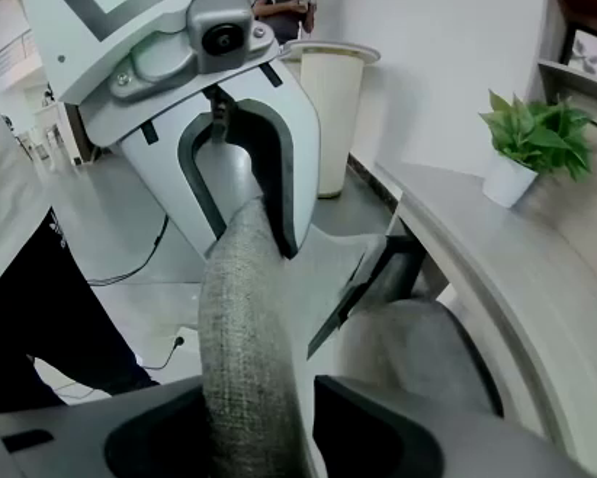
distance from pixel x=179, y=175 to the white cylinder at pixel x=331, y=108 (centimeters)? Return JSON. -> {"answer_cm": 107.3}
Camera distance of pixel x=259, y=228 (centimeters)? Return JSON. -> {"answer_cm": 11.2}
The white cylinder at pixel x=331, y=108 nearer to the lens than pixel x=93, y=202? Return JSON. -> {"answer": true}
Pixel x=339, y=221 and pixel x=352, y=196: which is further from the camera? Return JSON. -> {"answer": "pixel x=352, y=196"}
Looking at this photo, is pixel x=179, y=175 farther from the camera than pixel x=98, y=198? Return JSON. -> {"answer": false}
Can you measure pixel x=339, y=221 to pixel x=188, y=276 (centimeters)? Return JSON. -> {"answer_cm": 80.5}
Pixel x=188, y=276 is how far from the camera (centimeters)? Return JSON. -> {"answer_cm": 98.6}
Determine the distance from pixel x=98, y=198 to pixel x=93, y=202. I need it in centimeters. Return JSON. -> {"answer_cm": 5.8}
